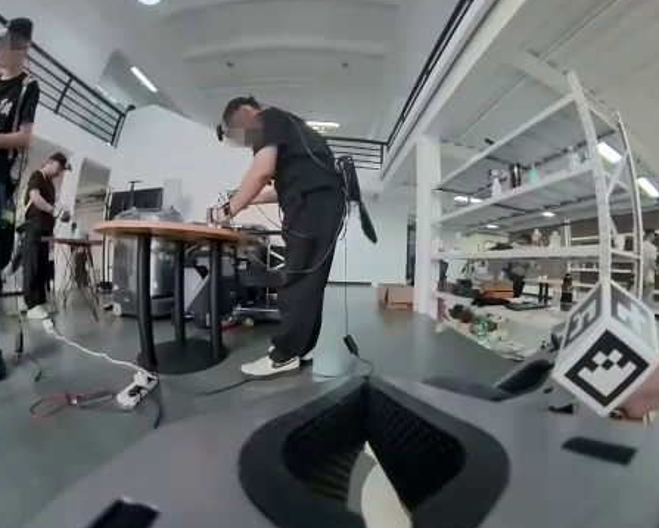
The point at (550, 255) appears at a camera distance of 875mm.
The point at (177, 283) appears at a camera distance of 1423mm.
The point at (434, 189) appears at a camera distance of 2343mm.
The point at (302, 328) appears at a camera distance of 1063mm.
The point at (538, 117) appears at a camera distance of 859mm.
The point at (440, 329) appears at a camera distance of 1885mm.
